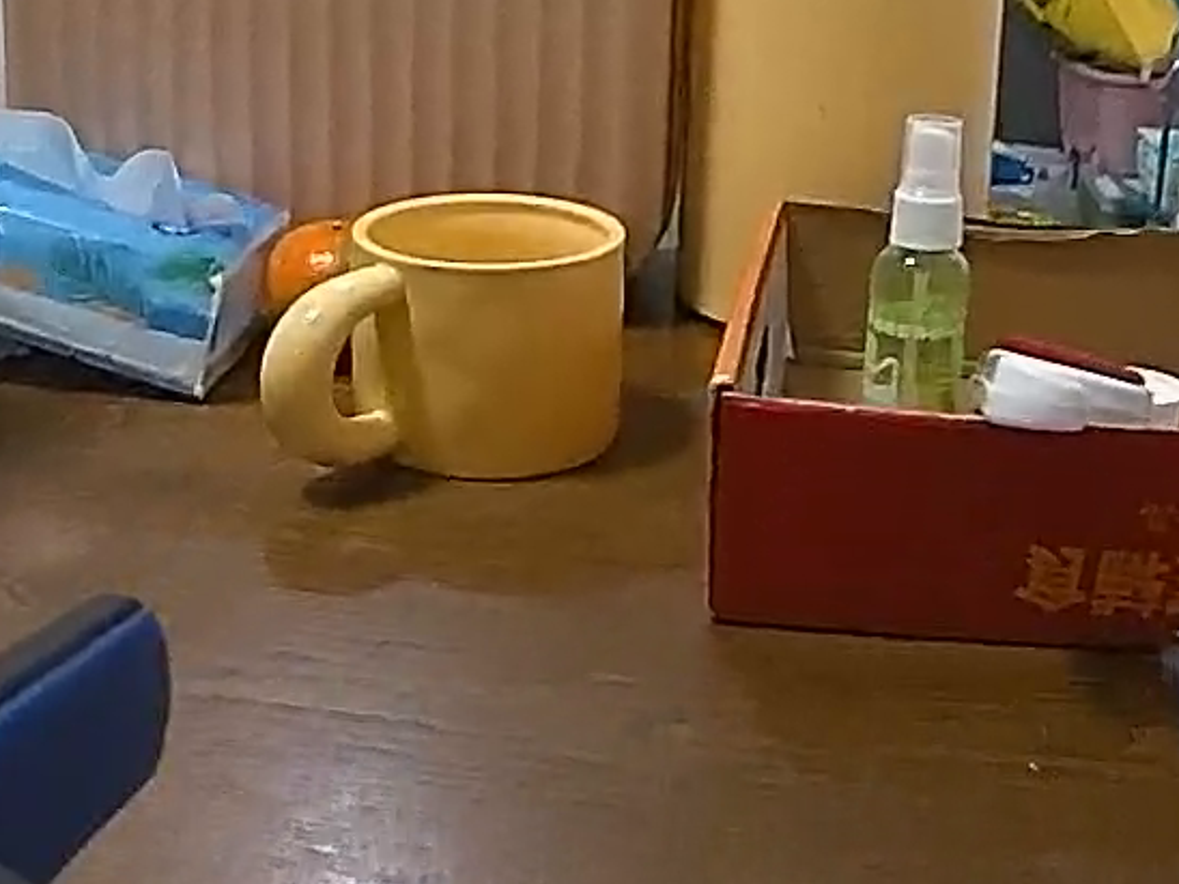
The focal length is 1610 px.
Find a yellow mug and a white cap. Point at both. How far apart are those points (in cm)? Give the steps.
Yellow mug: at (480, 308), depth ≈ 51.6 cm
White cap: at (934, 145), depth ≈ 49.8 cm
Gap across the image ≈ 15.3 cm
Depth gap = 51.6 - 49.8 = 1.8 cm
Straight-line distance = √(gap across the image² + depth gap²) = √(15.3² + 1.8²) = 15.4 cm
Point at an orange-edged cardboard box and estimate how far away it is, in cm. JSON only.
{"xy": [853, 523], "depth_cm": 42.9}
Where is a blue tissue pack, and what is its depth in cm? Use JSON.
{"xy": [39, 241], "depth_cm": 56.9}
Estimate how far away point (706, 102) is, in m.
0.69
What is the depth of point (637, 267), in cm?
76.7
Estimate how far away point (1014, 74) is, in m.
3.24
